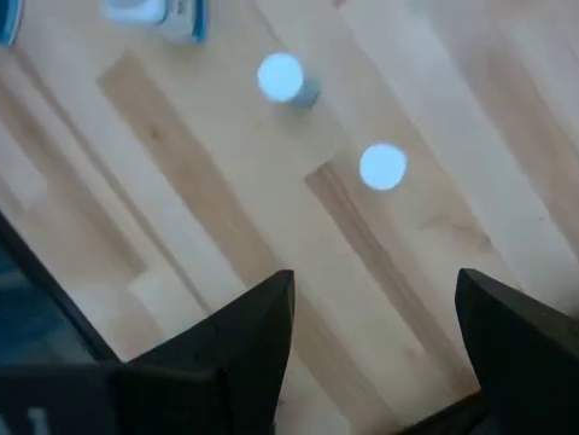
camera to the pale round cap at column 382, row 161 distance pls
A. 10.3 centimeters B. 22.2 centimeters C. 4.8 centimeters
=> B.
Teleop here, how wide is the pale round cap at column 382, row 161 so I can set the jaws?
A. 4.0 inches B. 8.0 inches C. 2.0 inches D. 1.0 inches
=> D.
